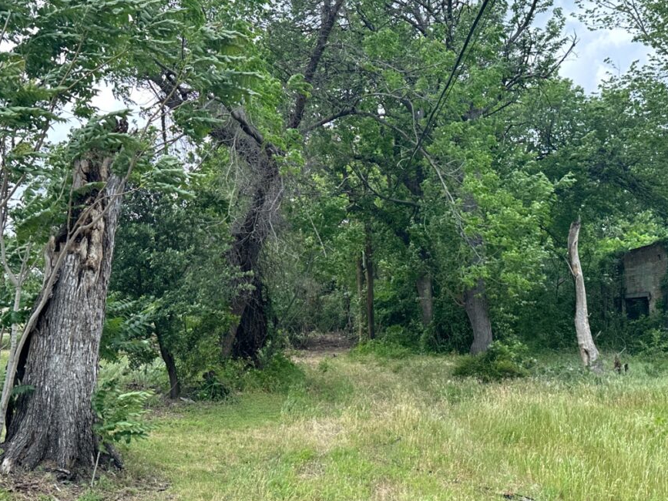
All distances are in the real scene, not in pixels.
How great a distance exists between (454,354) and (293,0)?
438 inches

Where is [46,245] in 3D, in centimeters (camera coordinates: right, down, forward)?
(-269, -5, 511)

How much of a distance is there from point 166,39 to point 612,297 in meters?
18.0

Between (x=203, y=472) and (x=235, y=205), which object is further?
(x=235, y=205)

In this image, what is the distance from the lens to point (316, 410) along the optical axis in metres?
8.40

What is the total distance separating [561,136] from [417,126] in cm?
513

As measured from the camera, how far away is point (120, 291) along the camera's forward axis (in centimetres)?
876

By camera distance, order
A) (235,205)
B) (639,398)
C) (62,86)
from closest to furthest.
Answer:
(62,86)
(639,398)
(235,205)

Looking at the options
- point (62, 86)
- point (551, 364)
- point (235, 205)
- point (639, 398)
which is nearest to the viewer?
point (62, 86)

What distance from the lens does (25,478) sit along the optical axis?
447 cm

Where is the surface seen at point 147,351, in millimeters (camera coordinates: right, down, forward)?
(-3009, 1631, 8887)

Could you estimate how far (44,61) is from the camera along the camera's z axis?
4.98 metres

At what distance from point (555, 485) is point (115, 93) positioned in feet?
30.7

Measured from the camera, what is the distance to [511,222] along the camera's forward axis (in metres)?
10.1

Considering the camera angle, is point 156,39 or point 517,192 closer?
point 156,39

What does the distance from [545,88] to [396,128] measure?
4.53 meters

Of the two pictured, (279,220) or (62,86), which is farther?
(279,220)

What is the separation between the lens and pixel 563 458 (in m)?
5.33

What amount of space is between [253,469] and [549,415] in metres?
3.72

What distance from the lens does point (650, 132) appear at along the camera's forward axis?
47.1 ft

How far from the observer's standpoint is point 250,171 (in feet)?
33.4

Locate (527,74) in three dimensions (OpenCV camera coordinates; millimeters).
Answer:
(4871, -4441, 13863)

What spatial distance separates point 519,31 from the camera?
14066 mm
